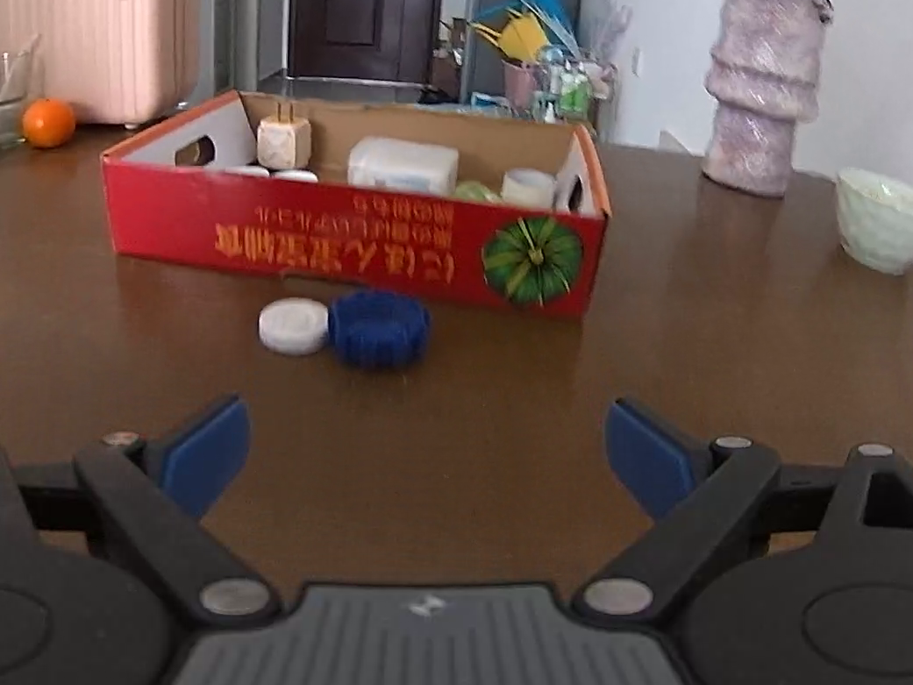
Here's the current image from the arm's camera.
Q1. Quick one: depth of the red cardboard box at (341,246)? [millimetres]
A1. 390

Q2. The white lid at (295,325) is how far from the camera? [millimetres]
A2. 345

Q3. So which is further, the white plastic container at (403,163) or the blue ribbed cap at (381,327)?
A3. white plastic container

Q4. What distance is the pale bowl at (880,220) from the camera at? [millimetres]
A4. 479

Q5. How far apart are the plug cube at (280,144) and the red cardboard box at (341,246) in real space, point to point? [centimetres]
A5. 21.2

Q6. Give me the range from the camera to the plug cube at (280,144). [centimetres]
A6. 56.3

